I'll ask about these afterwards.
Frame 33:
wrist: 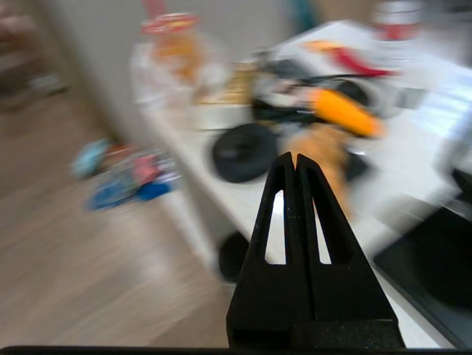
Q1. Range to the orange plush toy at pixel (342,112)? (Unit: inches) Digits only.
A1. 20.2

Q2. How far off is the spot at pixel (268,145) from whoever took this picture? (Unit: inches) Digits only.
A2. 20.9

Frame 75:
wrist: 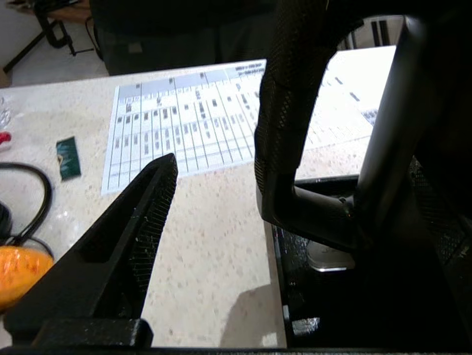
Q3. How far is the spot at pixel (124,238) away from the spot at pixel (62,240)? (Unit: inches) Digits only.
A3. 8.0

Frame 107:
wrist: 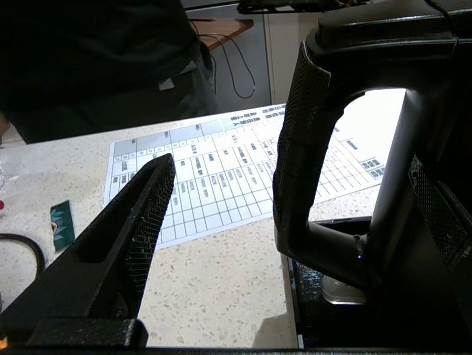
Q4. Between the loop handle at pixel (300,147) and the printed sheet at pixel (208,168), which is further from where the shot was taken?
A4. printed sheet

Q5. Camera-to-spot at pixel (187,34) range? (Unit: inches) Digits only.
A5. 20.2

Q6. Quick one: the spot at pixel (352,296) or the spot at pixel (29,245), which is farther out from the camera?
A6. spot at pixel (29,245)

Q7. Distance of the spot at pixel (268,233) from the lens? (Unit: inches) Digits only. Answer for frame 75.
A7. 9.4

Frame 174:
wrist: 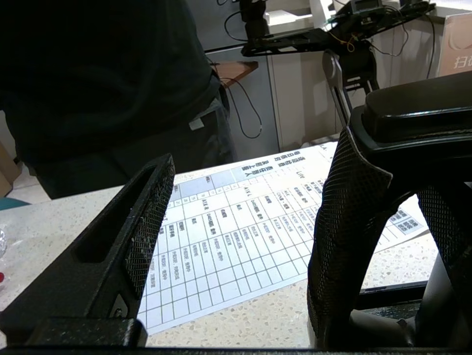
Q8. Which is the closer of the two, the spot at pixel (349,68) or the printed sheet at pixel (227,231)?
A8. printed sheet at pixel (227,231)

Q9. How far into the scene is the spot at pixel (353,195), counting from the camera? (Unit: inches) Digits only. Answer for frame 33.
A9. 17.8

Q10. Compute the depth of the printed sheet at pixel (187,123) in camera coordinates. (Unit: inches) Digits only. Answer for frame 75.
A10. 14.2

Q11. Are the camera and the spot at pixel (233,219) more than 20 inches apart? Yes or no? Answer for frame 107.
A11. No.

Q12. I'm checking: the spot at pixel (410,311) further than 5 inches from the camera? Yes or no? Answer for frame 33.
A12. Yes.

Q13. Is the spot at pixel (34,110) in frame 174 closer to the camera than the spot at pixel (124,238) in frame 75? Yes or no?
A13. No.

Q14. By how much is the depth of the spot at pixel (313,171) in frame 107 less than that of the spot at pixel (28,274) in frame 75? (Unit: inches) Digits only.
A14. 3.3

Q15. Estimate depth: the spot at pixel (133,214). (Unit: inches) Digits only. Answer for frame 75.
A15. 3.5

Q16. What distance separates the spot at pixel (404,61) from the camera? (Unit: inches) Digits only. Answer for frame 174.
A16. 55.8

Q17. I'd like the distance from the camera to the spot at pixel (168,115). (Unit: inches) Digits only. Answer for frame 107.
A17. 22.1

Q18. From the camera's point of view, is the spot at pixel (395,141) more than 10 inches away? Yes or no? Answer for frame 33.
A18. Yes.

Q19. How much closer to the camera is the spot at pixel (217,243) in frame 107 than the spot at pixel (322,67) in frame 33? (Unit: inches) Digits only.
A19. 15.0

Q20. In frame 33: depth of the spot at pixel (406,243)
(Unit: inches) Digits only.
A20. 15.2

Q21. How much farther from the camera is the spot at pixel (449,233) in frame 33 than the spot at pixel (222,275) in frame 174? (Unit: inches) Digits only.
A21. 3.8

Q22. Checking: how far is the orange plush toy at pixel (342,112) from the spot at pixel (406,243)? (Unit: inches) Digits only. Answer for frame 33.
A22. 9.1

